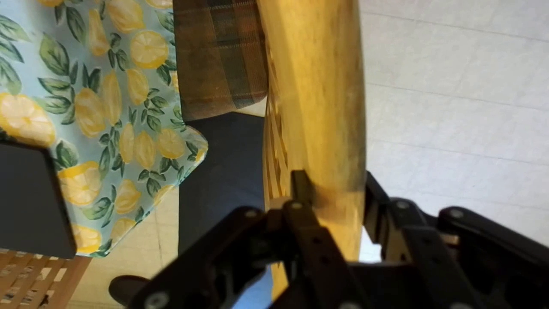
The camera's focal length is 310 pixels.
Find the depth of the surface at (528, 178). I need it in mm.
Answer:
Looks like 1310 millimeters.
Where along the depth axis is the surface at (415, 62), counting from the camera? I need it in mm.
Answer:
I'd estimate 1093 millimeters.
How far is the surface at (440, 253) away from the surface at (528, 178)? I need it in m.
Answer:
Around 1.580 meters, point to point.
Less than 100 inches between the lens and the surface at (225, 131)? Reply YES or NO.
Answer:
YES
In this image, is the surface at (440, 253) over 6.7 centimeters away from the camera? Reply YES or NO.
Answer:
YES
